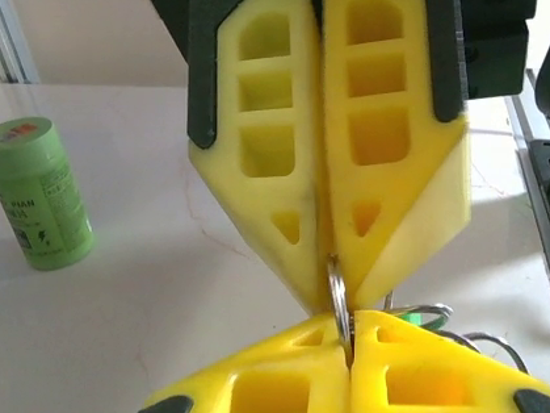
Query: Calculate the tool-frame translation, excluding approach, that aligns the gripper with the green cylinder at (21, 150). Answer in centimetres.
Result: 22 centimetres to the left; 8 centimetres down
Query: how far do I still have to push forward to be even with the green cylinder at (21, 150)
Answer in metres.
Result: around 0.24 metres
